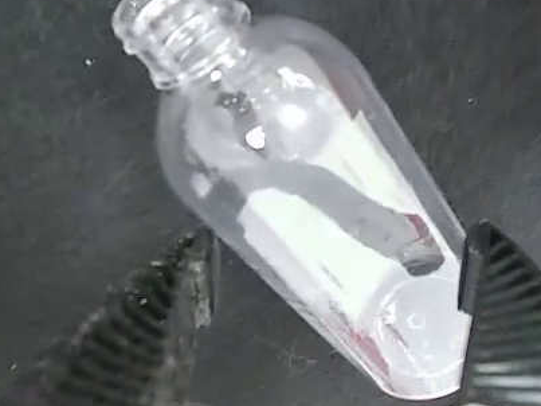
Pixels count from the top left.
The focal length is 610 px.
Say the depth of pixel (505, 319). [cm] A rough figure will do. Return JSON.
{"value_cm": 10}
Is pixel (482, 340) or is pixel (487, 121) the farther one from the camera? Return JSON.
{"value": "pixel (487, 121)"}
Tell me if pixel (427, 97) is farther away than pixel (246, 354). Return JSON.
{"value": false}
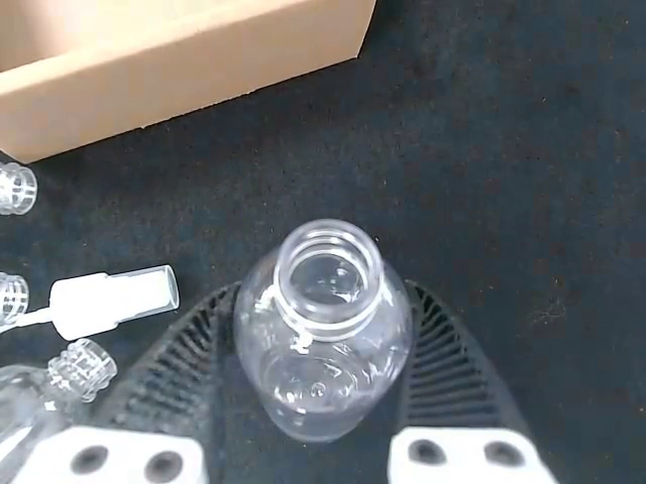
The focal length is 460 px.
Say the depth of the cardboard box at (182, 61). [cm] A rough figure will do. Return JSON.
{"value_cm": 15}
Is pixel (191, 47) or is pixel (639, 235) the farther one from the camera? Return JSON.
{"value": "pixel (639, 235)"}
Tell me if pixel (561, 273) is farther away than pixel (480, 384). Return JSON.
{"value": true}
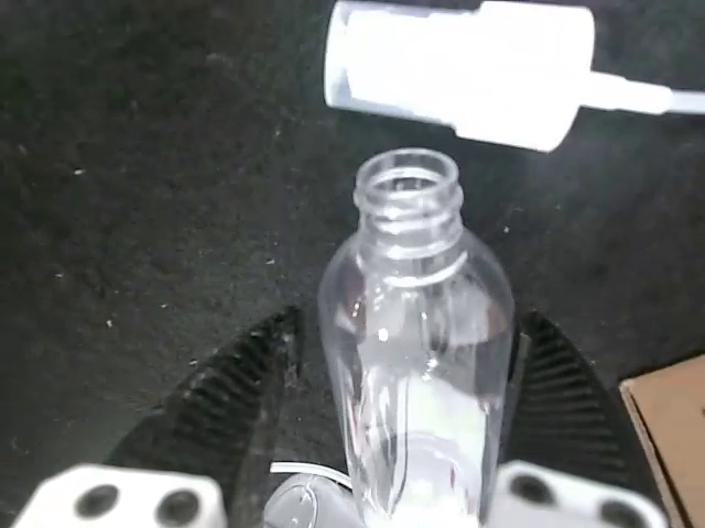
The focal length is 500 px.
Say the depth of pixel (180, 84). [cm] A rough figure will do. Return JSON.
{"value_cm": 10}
Is pixel (79, 37) or is pixel (214, 309) the farther one from the camera? Return JSON.
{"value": "pixel (214, 309)"}
Tell me if pixel (133, 202) is farther away than pixel (286, 477). Return JSON.
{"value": false}
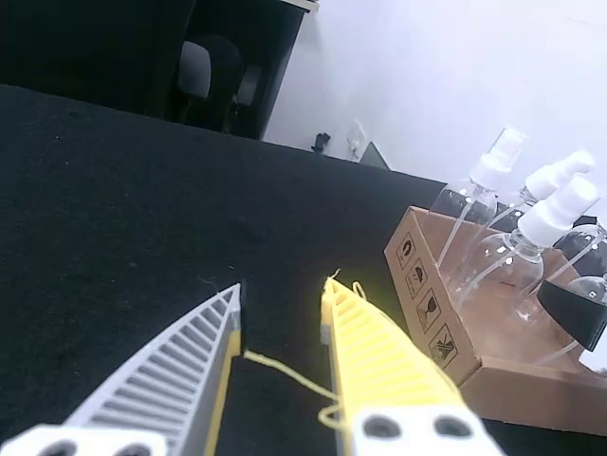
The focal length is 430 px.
Say the depth of pixel (82, 22). [cm] A rough figure will do. Return JSON.
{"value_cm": 63}
Is the white wall at (446, 66) or is pixel (94, 79) the farther one from the camera? Return JSON.
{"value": "white wall at (446, 66)"}
Tell me if pixel (235, 153) is farther away than pixel (262, 106). Return JSON.
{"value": false}
